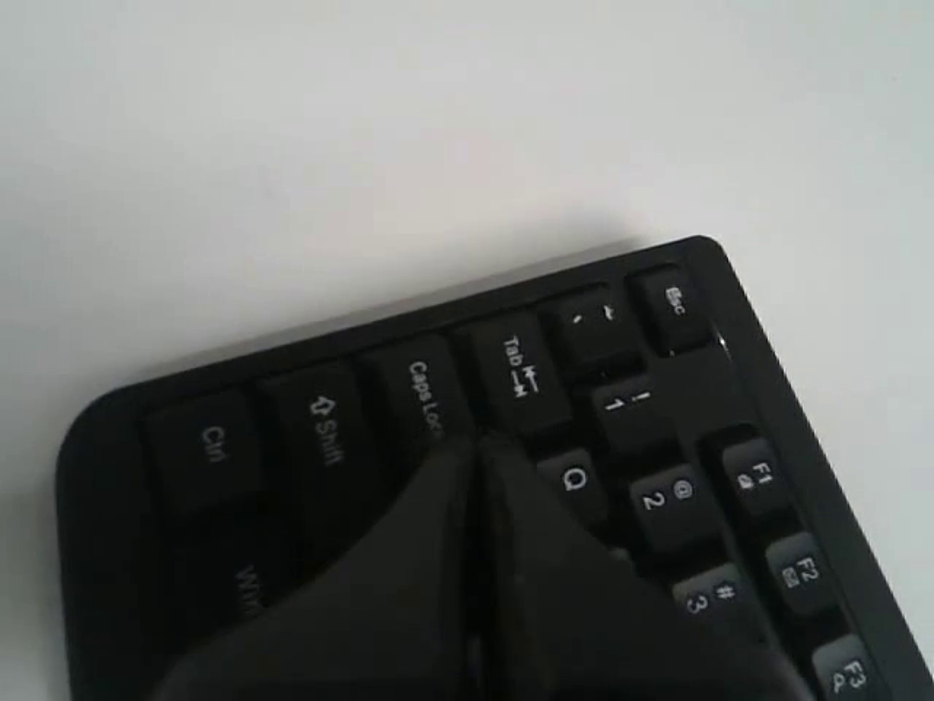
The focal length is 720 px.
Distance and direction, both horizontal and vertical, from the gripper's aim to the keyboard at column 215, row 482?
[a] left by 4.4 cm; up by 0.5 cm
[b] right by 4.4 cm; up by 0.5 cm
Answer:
[a]
